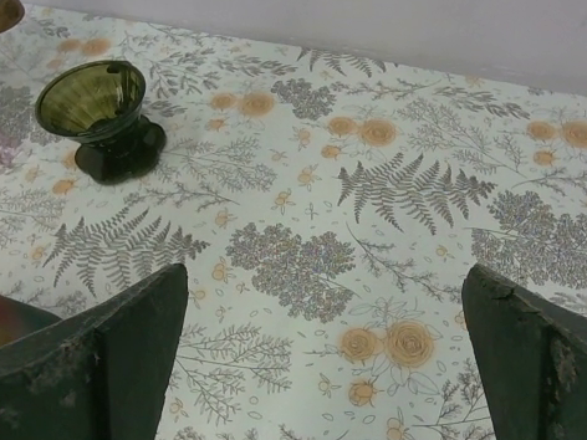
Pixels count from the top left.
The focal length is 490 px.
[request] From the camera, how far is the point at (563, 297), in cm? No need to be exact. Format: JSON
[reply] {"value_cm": 40}
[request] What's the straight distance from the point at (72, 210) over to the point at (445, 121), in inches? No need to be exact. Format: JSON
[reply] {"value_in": 16}
